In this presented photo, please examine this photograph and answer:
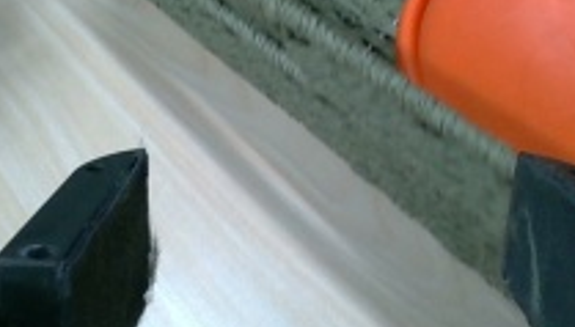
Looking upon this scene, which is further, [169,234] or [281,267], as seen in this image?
[169,234]

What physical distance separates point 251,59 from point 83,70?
15.7 cm

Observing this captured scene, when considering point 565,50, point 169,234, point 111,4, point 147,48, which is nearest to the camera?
point 565,50

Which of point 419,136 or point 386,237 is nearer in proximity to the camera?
point 419,136

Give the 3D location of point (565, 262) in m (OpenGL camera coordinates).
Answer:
(0.040, -0.014, -0.087)

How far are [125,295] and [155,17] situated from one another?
0.31m

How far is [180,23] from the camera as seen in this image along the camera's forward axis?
34.4cm

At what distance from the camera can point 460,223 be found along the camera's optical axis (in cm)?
20.1

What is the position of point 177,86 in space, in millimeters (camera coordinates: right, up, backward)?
(-63, 44, -338)

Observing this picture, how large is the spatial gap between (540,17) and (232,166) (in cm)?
15.7

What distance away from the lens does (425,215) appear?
0.23 meters

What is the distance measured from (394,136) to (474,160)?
39mm

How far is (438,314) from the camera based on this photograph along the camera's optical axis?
242mm

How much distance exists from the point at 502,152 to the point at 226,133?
195 millimetres

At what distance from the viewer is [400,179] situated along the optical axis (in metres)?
0.22

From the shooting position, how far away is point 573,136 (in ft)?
0.77

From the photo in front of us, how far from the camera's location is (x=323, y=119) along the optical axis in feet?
0.81

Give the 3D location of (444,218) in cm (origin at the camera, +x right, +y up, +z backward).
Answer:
(5.5, -1.9, -21.3)

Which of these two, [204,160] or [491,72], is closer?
[491,72]

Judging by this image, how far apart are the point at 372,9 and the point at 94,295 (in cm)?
26.0

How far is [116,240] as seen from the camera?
8.3 cm

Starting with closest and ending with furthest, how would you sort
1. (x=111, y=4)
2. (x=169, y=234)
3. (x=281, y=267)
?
(x=281, y=267), (x=169, y=234), (x=111, y=4)

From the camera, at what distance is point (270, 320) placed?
265mm
